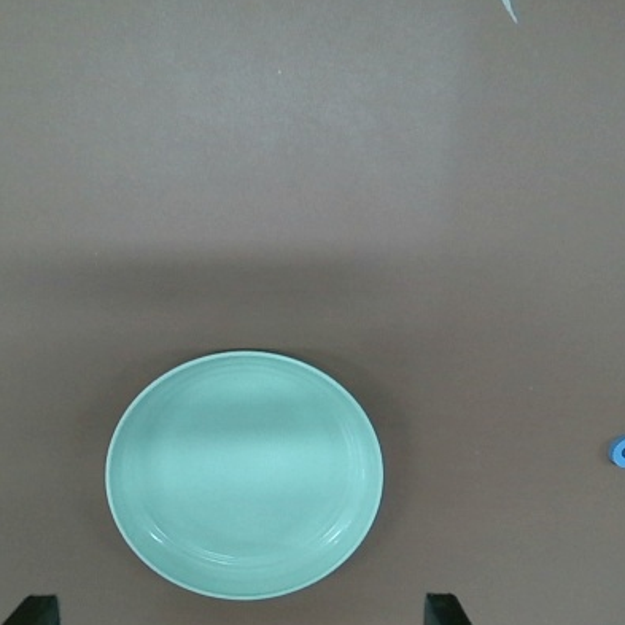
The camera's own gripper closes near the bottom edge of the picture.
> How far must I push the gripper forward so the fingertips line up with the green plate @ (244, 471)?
29.5 centimeters
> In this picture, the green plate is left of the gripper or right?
left
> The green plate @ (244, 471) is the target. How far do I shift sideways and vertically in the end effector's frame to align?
left by 1.9 centimeters and down by 3.6 centimeters
